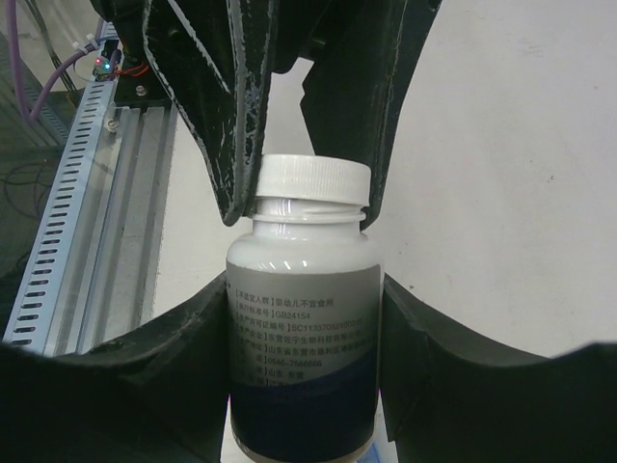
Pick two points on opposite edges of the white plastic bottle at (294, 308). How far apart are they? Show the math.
Actual size ≈ 4.4 cm
Endpoints: (229, 308), (379, 308)
Size in pixels = 379 - 229 = 150 px
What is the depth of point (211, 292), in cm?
11.6
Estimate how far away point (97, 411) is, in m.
0.054
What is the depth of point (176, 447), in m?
0.078
